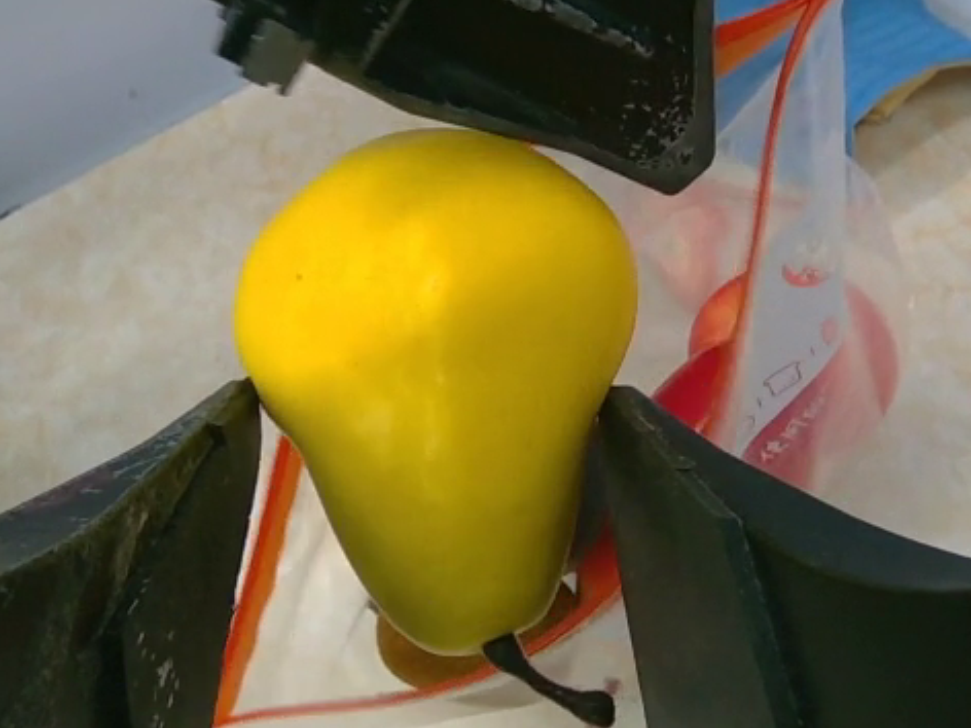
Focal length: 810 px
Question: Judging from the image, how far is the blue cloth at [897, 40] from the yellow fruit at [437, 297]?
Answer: 0.438 m.

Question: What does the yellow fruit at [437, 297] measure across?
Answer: 0.064 m.

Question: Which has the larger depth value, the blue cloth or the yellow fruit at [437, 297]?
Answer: The blue cloth.

